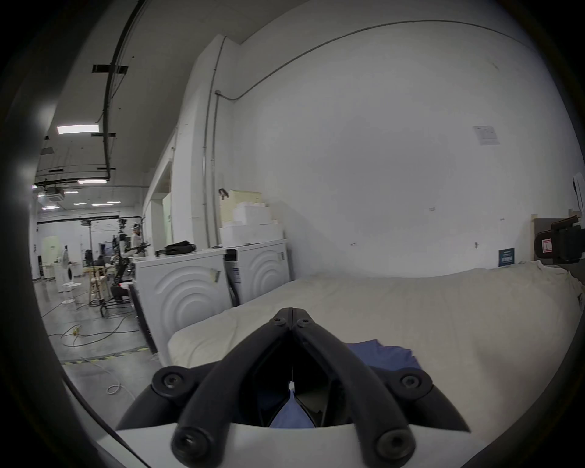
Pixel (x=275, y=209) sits 180.2 cm from the camera.
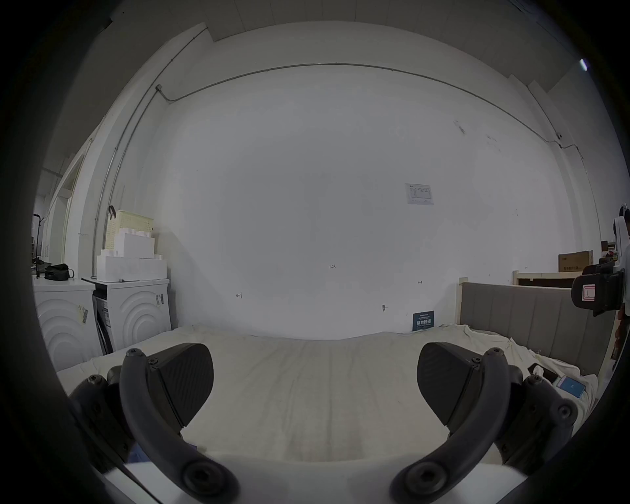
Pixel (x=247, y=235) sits 124.1 cm from the camera.
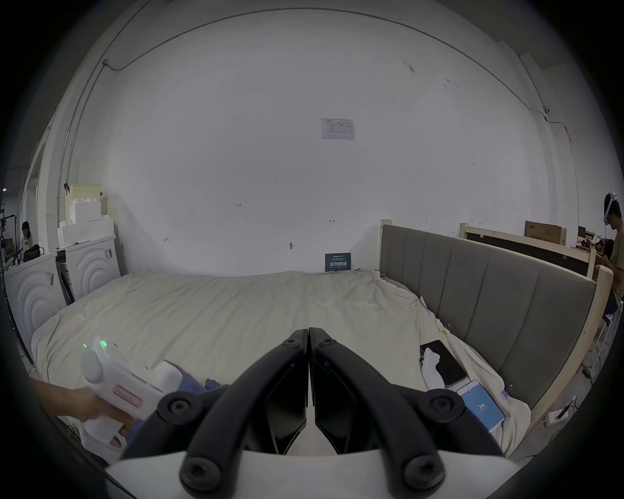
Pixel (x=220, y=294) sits 85.0 cm from the camera.
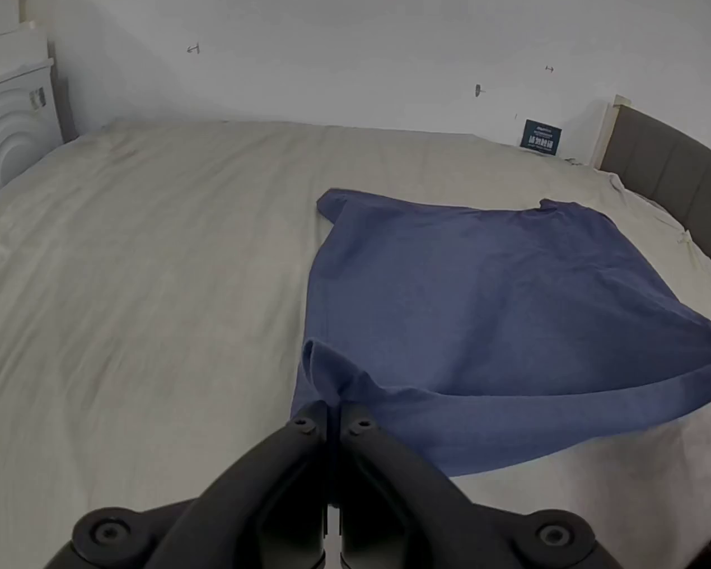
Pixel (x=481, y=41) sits 79.7 cm from the camera.
